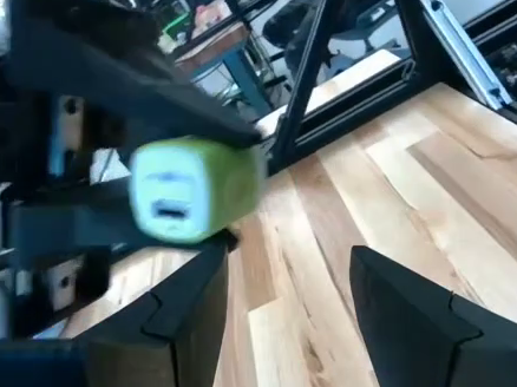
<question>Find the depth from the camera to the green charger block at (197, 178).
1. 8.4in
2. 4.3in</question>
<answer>2. 4.3in</answer>
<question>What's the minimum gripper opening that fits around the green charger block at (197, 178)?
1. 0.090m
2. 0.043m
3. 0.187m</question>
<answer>2. 0.043m</answer>
